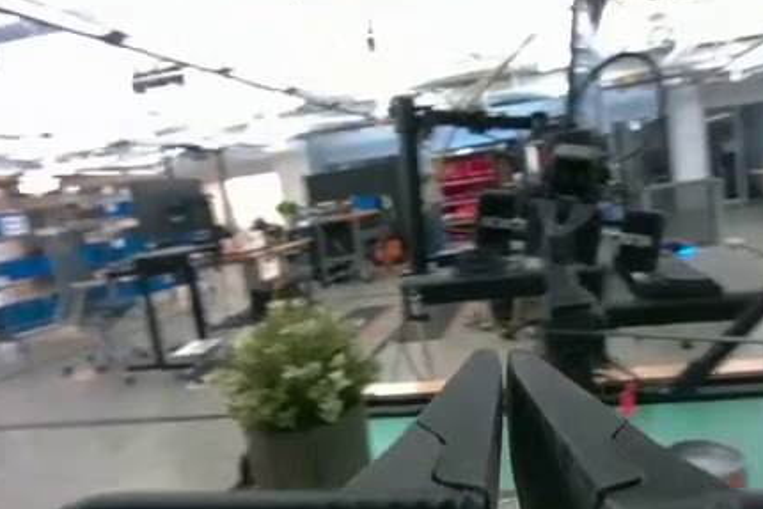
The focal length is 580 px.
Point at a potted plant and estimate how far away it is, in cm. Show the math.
Pixel: (297, 373)
Edge pixels: (240, 423), (377, 363)
Size in pixels = sqrt((377 - 240)^2 + (423 - 363)^2) = 150 px
Actual size: about 15.9 cm
Depth = focal length * actual size / size in pixels = 580 * 15.9 / 150 = 61.5 cm
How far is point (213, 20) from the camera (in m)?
4.900
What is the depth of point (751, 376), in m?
0.802
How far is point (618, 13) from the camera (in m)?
4.563
